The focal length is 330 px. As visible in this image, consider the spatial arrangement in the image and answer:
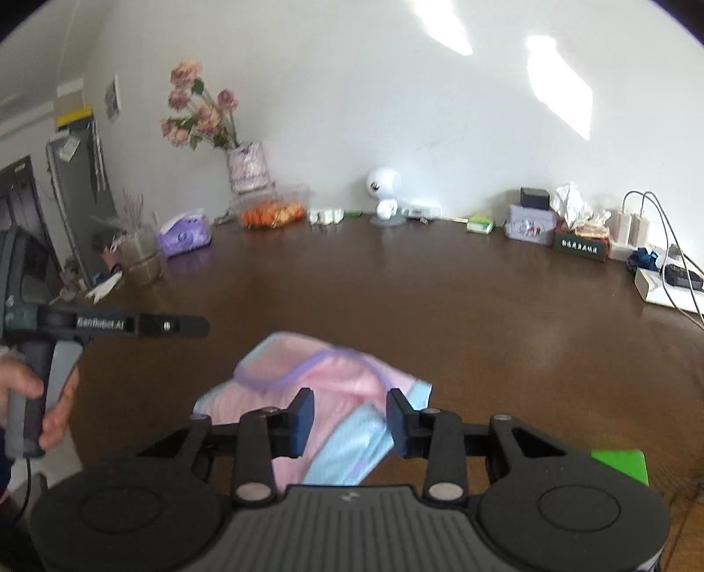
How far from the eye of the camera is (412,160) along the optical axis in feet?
2.317

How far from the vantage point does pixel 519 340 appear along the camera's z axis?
0.326m

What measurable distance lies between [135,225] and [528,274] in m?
2.680

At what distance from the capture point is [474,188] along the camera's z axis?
65.4 centimetres

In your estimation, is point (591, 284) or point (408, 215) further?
point (408, 215)

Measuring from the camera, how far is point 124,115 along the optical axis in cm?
154.7

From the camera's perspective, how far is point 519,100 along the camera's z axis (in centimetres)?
48.3

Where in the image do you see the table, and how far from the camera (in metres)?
[484,317], 0.374 metres

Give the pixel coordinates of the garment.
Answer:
(317, 396)

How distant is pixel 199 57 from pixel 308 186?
2.562ft

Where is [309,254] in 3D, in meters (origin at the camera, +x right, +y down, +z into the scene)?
(-0.083, -0.126, 0.629)

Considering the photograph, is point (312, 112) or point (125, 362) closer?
point (125, 362)

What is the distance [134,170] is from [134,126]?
0.354m

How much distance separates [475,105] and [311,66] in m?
0.470

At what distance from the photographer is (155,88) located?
1224 millimetres

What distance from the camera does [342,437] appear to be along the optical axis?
242 millimetres

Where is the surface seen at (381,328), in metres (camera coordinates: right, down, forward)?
(0.034, 0.011, 0.384)

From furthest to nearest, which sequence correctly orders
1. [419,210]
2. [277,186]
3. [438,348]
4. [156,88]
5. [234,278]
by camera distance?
[156,88], [277,186], [419,210], [234,278], [438,348]

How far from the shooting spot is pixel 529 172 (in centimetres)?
55.9
